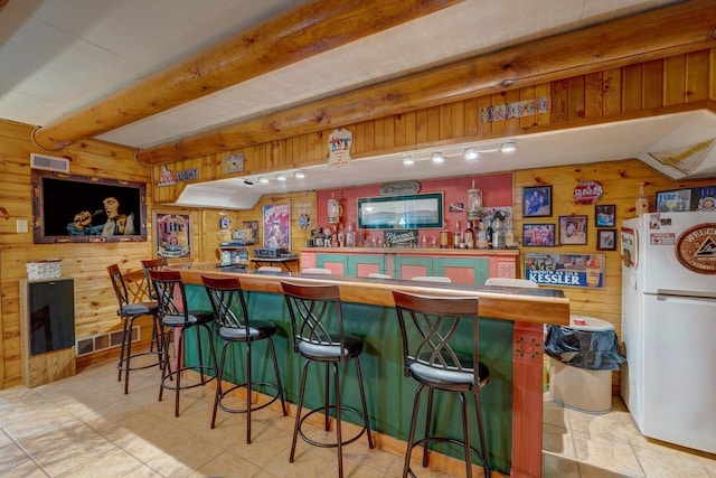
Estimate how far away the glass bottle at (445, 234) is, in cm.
393.9
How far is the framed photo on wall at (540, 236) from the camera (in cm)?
341.2
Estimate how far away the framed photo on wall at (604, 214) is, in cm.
310.0
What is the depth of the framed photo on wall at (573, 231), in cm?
324.6
